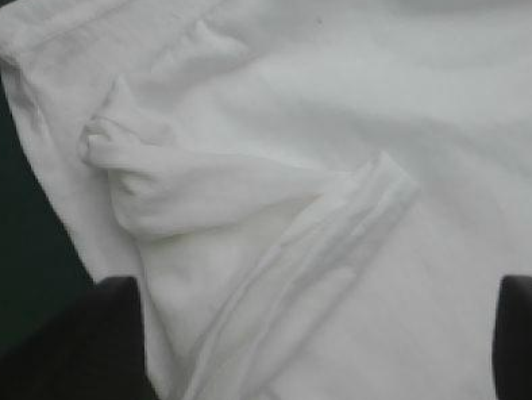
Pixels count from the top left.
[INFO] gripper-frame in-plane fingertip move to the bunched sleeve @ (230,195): left 1.4 inches, down 1.6 inches
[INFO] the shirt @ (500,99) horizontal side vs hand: right
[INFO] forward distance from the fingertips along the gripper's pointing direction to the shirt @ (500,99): 7.2 inches
